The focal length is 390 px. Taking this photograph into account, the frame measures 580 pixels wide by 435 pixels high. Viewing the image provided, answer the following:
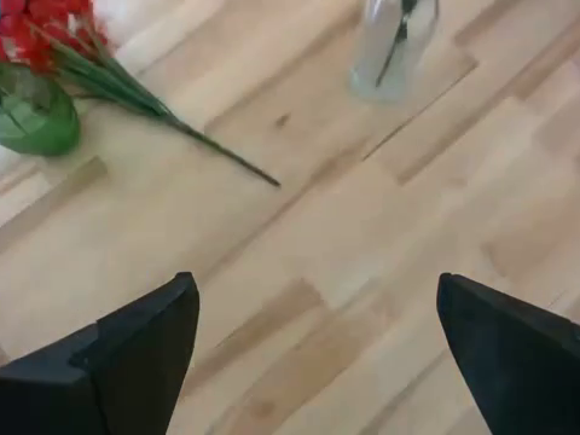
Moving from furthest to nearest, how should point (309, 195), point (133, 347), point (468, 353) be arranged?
point (309, 195) > point (468, 353) > point (133, 347)

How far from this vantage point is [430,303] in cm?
35.1

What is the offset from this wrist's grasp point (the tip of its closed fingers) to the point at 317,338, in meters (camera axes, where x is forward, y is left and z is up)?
(0.234, -0.015, -0.087)

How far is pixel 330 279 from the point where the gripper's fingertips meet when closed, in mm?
251

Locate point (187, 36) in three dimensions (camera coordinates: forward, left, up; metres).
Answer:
(0.417, 0.109, 0.193)

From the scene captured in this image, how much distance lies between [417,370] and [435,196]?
160 millimetres

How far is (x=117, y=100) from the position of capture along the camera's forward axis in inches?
15.18

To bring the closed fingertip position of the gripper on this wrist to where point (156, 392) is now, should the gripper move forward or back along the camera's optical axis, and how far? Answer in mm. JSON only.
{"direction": "back", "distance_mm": 31}

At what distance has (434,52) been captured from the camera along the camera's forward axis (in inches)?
16.21

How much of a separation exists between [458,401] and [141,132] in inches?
15.11

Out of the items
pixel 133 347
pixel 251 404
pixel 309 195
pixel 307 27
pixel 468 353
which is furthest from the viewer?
pixel 307 27

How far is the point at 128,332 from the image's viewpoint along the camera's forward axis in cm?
7.0

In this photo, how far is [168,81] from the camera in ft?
1.325

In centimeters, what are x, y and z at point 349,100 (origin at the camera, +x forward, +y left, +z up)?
(39.9, -6.1, 11.8)

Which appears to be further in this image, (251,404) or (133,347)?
(251,404)

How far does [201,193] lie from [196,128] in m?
0.069

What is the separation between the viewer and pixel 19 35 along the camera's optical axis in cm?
36.4

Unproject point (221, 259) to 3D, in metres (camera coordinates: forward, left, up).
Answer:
(0.360, 0.063, -0.038)

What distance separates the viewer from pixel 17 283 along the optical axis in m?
0.354

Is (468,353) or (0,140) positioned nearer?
(468,353)

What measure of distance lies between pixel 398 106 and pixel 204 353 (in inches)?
11.84

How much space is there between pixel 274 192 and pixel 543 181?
0.260 meters

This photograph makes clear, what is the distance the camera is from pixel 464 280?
0.098 meters

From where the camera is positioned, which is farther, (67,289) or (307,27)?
(307,27)

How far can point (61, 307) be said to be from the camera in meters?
0.350

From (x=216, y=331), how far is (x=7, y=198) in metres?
0.243

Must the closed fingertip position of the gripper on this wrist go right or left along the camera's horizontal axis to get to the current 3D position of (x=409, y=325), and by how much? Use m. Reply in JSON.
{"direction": "right", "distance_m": 0.097}
